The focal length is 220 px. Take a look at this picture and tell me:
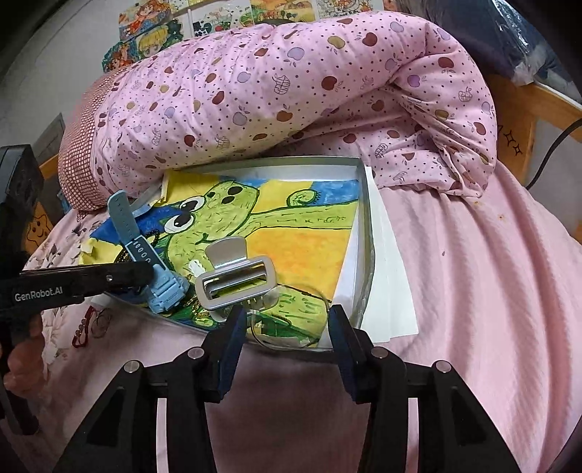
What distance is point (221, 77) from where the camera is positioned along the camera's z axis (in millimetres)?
215

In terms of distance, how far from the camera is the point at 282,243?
0.737 feet

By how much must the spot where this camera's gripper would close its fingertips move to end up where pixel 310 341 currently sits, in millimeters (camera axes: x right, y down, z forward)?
(15, 24, 17)

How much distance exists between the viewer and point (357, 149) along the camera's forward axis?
0.29m

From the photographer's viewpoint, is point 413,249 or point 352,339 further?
point 413,249

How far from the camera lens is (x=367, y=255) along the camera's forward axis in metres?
0.16

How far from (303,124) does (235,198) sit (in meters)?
0.14

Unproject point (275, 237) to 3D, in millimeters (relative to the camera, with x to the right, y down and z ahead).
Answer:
(-12, -16, 232)

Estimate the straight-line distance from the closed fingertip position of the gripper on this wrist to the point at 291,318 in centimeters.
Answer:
3.8

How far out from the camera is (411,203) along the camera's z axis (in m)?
0.23

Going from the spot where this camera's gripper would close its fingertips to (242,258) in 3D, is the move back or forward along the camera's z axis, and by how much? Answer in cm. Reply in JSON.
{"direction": "forward", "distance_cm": 4.5}

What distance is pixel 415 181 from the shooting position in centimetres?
23.8

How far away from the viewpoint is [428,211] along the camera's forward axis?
213 mm

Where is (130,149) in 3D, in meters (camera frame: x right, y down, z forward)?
(-0.246, -0.164, 0.259)

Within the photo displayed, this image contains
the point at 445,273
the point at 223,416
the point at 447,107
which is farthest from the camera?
the point at 447,107

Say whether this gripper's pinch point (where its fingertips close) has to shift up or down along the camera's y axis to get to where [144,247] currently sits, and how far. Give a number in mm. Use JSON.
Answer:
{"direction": "up", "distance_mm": 42}

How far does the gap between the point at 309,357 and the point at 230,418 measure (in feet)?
0.23

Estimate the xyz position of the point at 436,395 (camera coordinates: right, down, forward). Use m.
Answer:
(0.049, 0.046, 0.050)

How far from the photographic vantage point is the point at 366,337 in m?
0.09

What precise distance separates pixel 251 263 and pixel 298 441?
0.429ft

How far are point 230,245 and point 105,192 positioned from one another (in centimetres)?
37.9

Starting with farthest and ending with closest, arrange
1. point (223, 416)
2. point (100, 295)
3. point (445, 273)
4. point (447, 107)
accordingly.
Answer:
point (100, 295), point (447, 107), point (445, 273), point (223, 416)

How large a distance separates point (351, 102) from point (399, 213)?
18.5cm

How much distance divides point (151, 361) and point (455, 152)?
0.40m

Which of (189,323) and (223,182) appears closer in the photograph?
(189,323)

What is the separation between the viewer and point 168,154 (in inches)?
10.71

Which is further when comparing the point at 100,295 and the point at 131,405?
the point at 100,295
